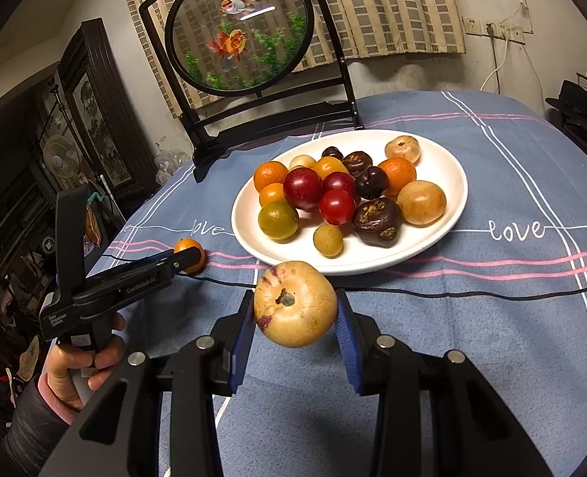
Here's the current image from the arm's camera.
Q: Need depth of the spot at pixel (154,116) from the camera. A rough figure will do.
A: 122 cm
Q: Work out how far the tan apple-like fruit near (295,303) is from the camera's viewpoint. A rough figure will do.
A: 10 cm
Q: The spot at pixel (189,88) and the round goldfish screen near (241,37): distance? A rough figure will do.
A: 82 cm
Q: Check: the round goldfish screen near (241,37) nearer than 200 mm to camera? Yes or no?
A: no
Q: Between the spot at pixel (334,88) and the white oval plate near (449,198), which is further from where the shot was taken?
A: the spot at pixel (334,88)
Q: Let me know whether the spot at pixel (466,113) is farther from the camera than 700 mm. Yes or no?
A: no
